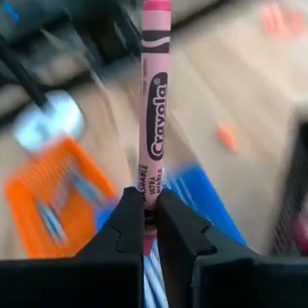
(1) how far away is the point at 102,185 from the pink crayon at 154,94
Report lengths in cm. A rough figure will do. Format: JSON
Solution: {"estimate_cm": 26}
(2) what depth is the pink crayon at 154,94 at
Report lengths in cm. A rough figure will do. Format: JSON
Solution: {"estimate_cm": 8}
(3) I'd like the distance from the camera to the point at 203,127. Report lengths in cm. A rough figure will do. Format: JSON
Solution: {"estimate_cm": 37}
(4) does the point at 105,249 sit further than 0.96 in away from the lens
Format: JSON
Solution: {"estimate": true}
